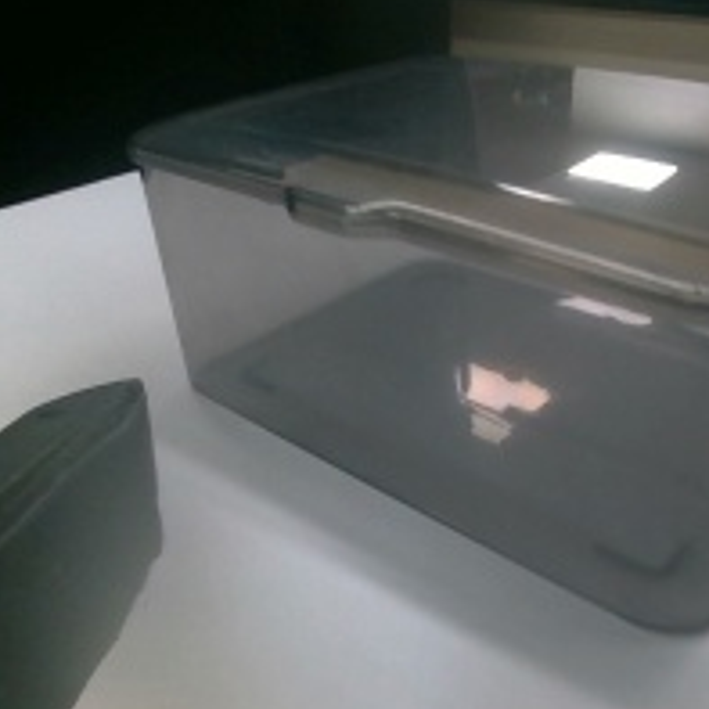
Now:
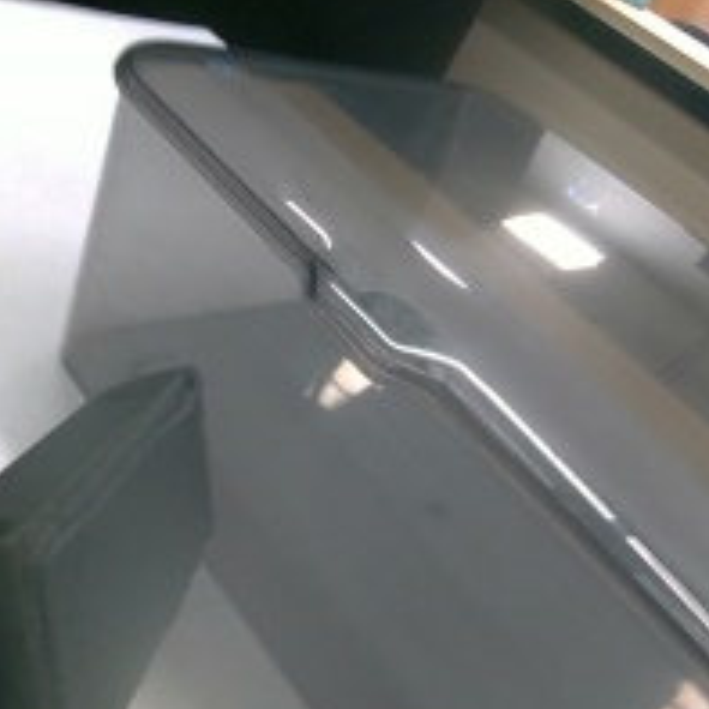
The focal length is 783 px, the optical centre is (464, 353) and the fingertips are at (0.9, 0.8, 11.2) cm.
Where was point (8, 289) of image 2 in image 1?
[139, 360]
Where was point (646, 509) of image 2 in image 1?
[545, 225]
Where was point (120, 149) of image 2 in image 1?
[156, 211]
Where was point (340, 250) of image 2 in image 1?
[304, 177]
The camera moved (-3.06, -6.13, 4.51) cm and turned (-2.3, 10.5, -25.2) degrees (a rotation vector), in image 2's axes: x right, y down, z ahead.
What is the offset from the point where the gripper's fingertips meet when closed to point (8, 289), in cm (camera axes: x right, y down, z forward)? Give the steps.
Same point in image 1: (139, 360)
Lens distortion: small
With the camera's turn undone = (139, 360) rotated by (2.3, -10.5, 25.2) degrees = (-3, 142)
Shift in y = 142 − 289 = -147 px
Pixels from centre = 142 − 353 = -211 px
Depth = (focal length × move down − pixels from centre × move ahead) ÷ shift = (783 × (-6.13) − (-211) × 4.51) ÷ (-147) = (-4799.79 − (-951.61)) ÷ (-147) = -3848.18 ÷ (-147) = 26.2 cm
Right of the camera ≈ -15.4 cm
Down from the camera ≈ -2.2 cm
Offset = (right, down, depth) − fingertips = (-15.4, -2.2, 26.2) − (0.9, 0.8, 11.2) = (-16.3, -3.0, 15.0) cm
Would closing now pinch that exact spot? no
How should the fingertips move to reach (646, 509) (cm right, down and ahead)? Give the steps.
Same point in image 1: (545, 225)
Lens distortion: small
With the camera's turn undone = (545, 225) rotated by (2.3, -10.5, 25.2) degrees = (459, 210)
Shift in y = 210 − 509 = -299 px
Pixels from centre = 210 − 353 = -143 px
Depth = (focal length × move down − pixels from centre × move ahead) ÷ shift = (783 × (-6.13) − (-143) × 4.51) ÷ (-299) = (-4799.79 − (-644.93)) ÷ (-299) = -4154.86 ÷ (-299) = 13.9 cm
Right of the camera = (x − centre x) × depth ÷ focal length = (646 − 464) × 13.9 ÷ 783 = 3.2 cm
Down from the camera = (y − centre y) × depth ÷ focal length = (509 − 353) × 13.9 ÷ 783 = 2.8 cm
Offset = (right, down, depth) − fingertips = (3.2, 2.8, 13.9) − (0.9, 0.8, 11.2) = (2.3, 2.0, 2.7) cm
Would closing now pinch that exact spot? no
